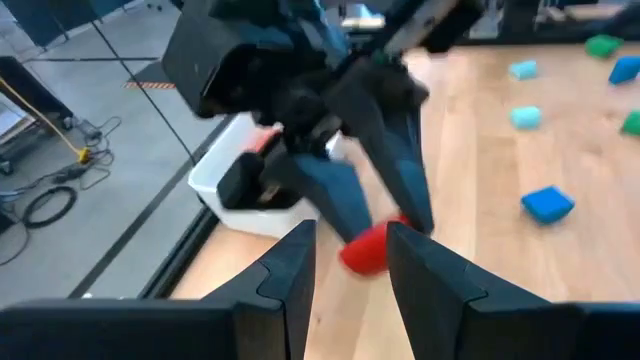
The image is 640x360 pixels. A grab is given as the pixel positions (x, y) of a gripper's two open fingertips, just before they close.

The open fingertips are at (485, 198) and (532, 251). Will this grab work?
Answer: No

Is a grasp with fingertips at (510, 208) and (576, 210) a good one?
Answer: Yes

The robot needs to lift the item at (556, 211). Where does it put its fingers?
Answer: [[534, 241], [552, 183]]

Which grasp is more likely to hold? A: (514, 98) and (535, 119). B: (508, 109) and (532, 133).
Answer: B

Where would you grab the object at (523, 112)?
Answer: [[500, 127], [548, 112]]

